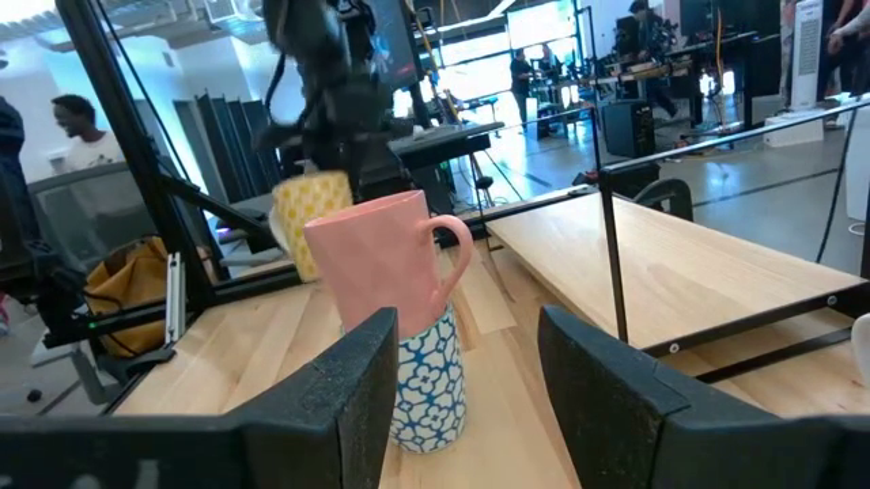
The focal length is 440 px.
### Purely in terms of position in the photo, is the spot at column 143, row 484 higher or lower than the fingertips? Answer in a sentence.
The spot at column 143, row 484 is lower in the photo.

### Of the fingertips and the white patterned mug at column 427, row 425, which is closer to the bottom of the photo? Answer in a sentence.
The white patterned mug at column 427, row 425 is closer to the bottom edge than the fingertips.

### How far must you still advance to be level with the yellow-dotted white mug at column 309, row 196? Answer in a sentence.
The axial distance from the jaws to the yellow-dotted white mug at column 309, row 196 is 33.7 cm.

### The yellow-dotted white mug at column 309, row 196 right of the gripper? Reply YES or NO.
NO

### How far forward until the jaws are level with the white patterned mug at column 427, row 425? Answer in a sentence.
The axial distance from the jaws to the white patterned mug at column 427, row 425 is 16.2 cm.

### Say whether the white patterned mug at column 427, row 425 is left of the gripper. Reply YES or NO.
YES

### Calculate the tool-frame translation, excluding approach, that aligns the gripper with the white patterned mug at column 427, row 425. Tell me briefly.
It's 1.5 cm left and 18.2 cm down.

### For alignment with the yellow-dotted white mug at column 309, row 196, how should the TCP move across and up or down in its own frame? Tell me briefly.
Shift 13.6 cm left and 5.2 cm down.

